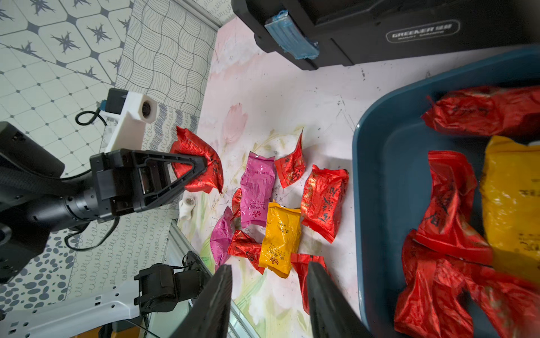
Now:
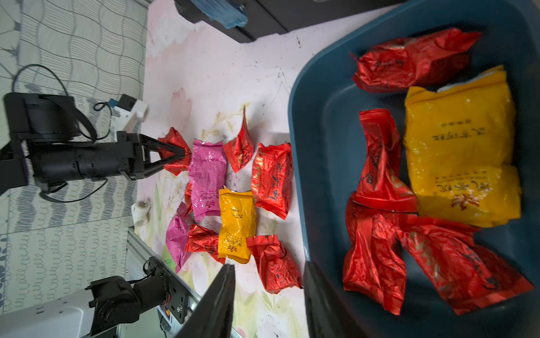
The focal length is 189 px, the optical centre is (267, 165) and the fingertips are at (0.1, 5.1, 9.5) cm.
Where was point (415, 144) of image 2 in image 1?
[496, 194]
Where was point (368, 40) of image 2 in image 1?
[448, 84]
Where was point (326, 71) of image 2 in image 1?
[396, 108]
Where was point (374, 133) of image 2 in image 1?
[444, 174]
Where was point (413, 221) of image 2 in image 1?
[488, 275]
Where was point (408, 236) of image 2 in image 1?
[482, 290]
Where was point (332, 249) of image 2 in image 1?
[384, 284]
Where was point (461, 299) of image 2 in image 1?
out of view
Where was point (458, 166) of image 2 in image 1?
out of view
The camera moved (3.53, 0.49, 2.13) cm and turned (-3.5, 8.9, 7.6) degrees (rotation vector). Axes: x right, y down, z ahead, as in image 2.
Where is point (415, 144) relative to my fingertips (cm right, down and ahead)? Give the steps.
Same point in image 1: (496, 194)
Lens distortion: small
Corrected for the turn = (496, 194) rotated by (3.5, -8.9, -7.6) degrees = (435, 155)
Disparity in x = 435 - 415 = 20 px
Pixels from centre = 435 - 267 = 168 px
Depth = (focal length · move right - pixels from centre · move ahead) / disparity = (189 · 3.53 - 168 · 2.13) / 20 = (667.17 - 357.84) / 20 = 309.33 / 20 = 15.5 cm
Right of the camera = (x - centre x) · depth / focal length = (415 - 267) · 15.5 / 189 = 12.1 cm
Down from the camera = (y - centre y) · depth / focal length = (144 - 165) · 15.5 / 189 = -1.7 cm
Offset = (right, down, depth) - fingertips = (12.1, -1.7, 15.5) - (0.1, 5.1, 9.5) = (12.0, -6.8, 6.0) cm
Would closing now pinch that exact spot? no
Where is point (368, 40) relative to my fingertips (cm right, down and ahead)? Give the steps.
Same point in image 1: (448, 84)
Lens distortion: small
Corrected for the turn = (448, 84) rotated by (3.5, -8.9, -7.6) degrees = (392, 61)
Disparity in x = 392 - 368 = 24 px
Pixels from centre = 392 - 267 = 125 px
Depth = (focal length · move right - pixels from centre · move ahead) / disparity = (189 · 3.53 - 125 · 2.13) / 24 = (667.17 - 266.25) / 24 = 400.92 / 24 = 16.7 cm
Right of the camera ≈ 9.0 cm
Down from the camera ≈ -10.3 cm
Offset = (right, down, depth) - fingertips = (9.0, -10.3, 16.7) - (0.1, 5.1, 9.5) = (8.9, -15.4, 7.2) cm
Would closing now pinch that exact spot? no
